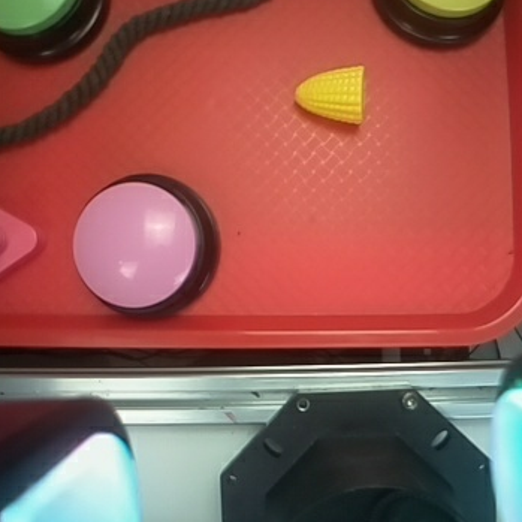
Locate the small yellow corn cob and estimate the distance from the camera (centimeters). Answer in JSON.
=> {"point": [334, 94], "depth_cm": 28.8}
Give the pixel coordinates of the red tray. Answer in JSON.
=> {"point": [461, 263]}
is there a pink button here
Answer in JSON.
=> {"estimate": true}
